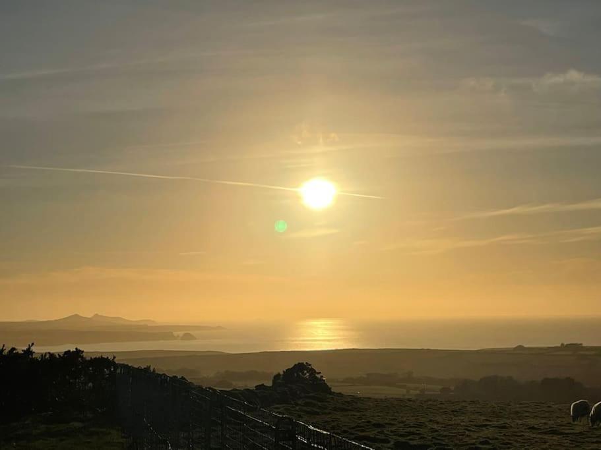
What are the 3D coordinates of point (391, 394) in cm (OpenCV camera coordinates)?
(1078, 2007, 7444)

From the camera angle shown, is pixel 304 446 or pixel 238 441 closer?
pixel 304 446

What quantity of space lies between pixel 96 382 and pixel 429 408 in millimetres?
21407

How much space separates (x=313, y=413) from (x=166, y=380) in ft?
44.8

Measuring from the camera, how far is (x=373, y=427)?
3155cm

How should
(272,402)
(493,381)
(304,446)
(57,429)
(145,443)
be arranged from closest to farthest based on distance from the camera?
(304,446)
(145,443)
(57,429)
(272,402)
(493,381)

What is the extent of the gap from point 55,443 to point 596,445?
926 inches

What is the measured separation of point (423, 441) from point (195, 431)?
10836 mm

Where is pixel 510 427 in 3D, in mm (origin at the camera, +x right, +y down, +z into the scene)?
(10750, 10379, 32125)

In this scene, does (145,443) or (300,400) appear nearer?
(145,443)

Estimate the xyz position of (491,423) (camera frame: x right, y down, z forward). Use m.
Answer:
(10.20, 10.62, 33.53)

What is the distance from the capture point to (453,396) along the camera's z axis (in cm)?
6838

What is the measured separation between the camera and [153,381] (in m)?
27.1

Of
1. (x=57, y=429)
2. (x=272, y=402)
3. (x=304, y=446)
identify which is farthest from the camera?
(x=272, y=402)

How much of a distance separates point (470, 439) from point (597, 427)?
781 centimetres

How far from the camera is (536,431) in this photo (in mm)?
30953

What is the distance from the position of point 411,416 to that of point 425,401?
9.01 meters

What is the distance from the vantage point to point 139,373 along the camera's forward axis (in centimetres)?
3158

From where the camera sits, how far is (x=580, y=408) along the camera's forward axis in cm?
3384

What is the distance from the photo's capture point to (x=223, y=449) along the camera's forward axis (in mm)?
16984

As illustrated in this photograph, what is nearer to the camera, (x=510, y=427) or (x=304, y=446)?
(x=304, y=446)

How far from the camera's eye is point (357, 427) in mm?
31609

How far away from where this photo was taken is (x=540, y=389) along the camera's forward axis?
6569 centimetres
